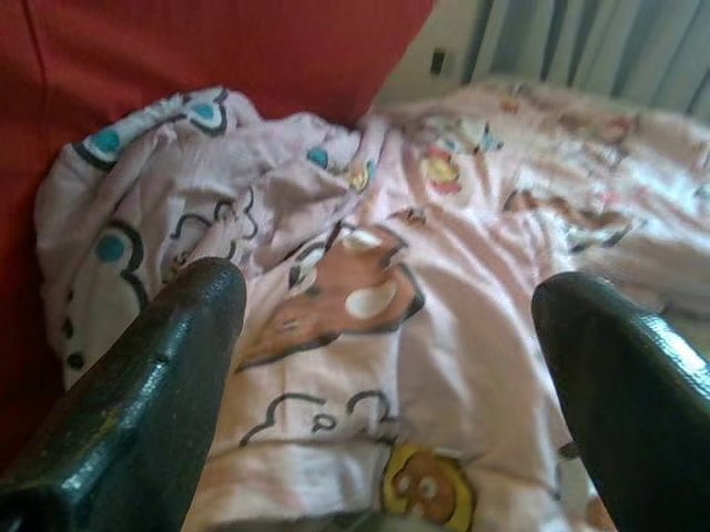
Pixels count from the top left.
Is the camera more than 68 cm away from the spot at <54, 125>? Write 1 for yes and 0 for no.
0
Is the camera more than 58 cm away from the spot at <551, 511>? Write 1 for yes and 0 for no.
0
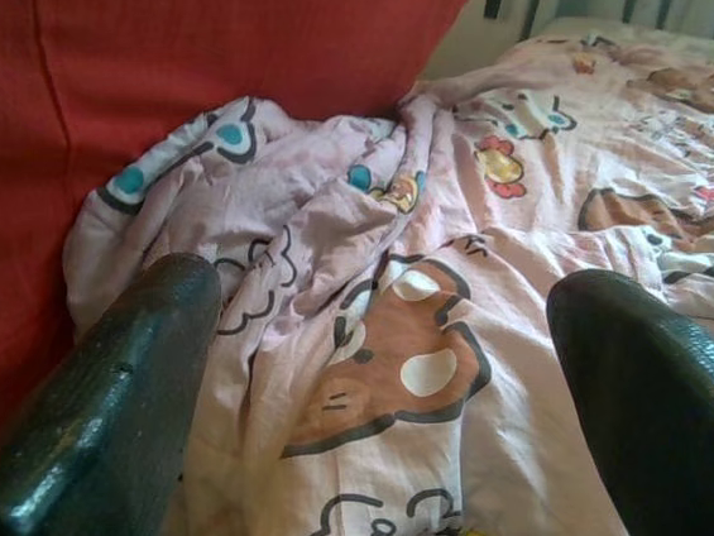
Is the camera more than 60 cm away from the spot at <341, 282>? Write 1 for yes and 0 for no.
0
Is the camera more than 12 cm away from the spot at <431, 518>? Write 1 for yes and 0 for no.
1
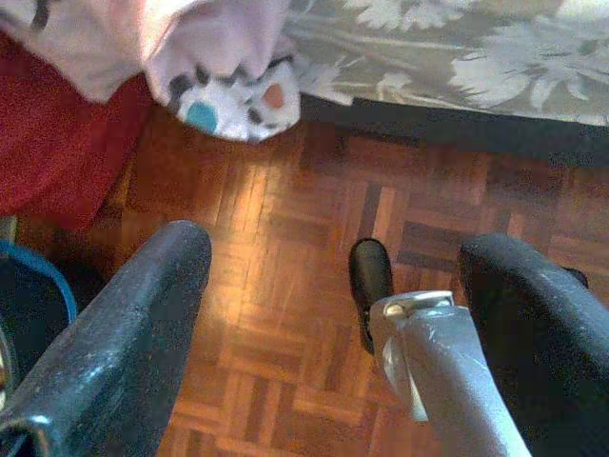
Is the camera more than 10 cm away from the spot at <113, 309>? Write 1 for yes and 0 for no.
0
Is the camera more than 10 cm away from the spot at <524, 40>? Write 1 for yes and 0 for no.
1
